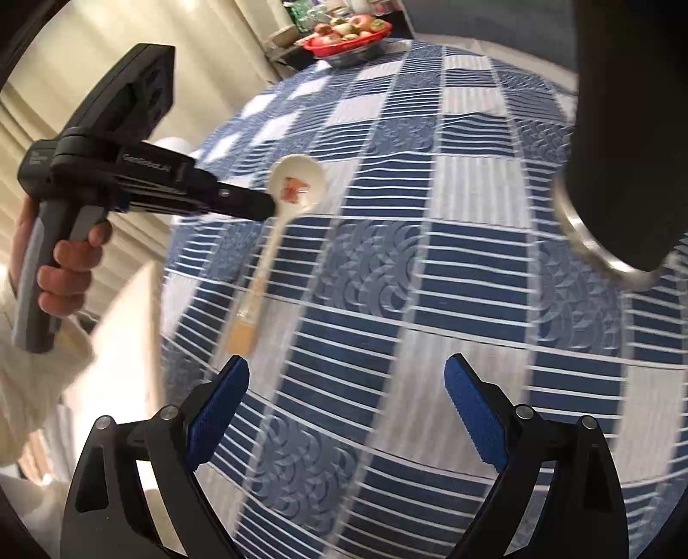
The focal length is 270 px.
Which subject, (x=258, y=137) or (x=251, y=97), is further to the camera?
(x=251, y=97)

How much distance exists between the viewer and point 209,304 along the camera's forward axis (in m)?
0.230

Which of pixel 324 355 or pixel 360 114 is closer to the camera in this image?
pixel 324 355

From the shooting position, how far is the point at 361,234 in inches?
7.54

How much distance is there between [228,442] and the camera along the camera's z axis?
6.28 inches

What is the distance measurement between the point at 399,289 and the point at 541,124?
226 millimetres

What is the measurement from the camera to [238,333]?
0.627 feet

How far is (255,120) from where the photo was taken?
0.422m

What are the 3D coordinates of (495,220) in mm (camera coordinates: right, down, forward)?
(102, -44, 152)

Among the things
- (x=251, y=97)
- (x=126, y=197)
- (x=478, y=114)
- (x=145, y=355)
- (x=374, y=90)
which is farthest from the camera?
(x=251, y=97)

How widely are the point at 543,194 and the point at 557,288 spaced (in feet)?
0.248

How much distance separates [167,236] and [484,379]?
1706 mm

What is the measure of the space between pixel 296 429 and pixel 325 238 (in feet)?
0.459

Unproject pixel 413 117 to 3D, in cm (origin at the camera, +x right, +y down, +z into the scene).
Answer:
(7.6, -18.1, 23.5)

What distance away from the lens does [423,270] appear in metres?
0.160

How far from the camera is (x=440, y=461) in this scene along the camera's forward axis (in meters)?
0.109

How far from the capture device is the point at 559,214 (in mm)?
129
